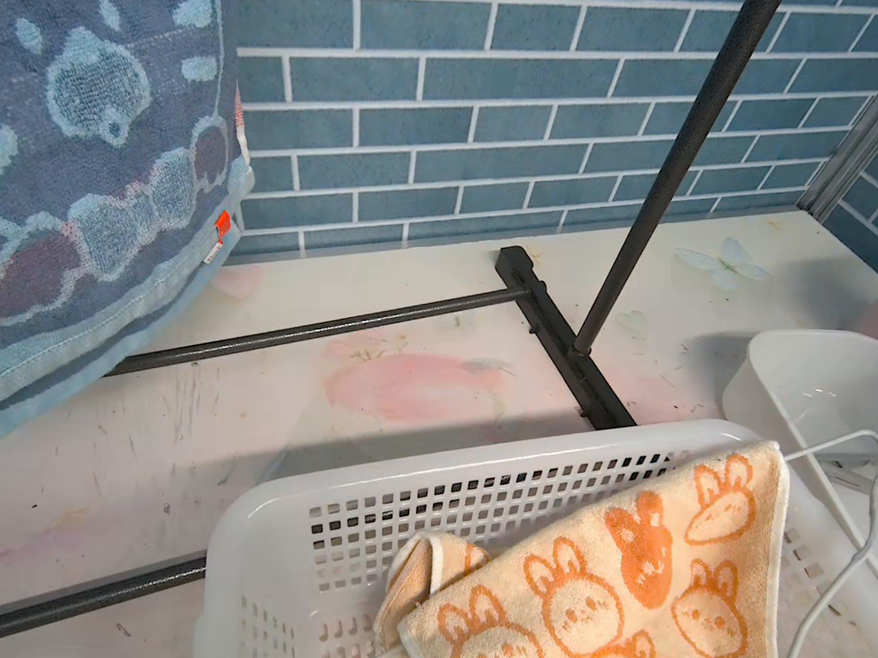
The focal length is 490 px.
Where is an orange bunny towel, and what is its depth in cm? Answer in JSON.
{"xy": [636, 587], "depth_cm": 29.6}
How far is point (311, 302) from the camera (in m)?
0.487
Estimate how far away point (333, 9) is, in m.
0.396
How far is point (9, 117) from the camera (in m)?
0.178
